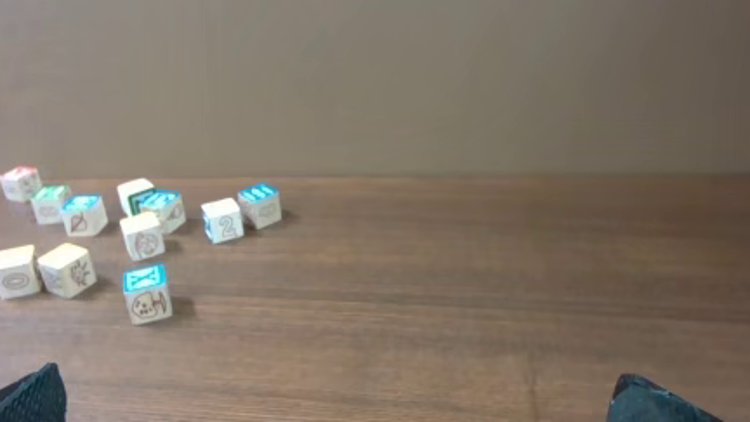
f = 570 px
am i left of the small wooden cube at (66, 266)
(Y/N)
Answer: N
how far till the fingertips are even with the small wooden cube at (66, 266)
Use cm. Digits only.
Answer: 31.0
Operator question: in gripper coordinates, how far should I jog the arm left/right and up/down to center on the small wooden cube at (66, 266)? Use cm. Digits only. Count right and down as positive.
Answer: [-21.7, 16.7]
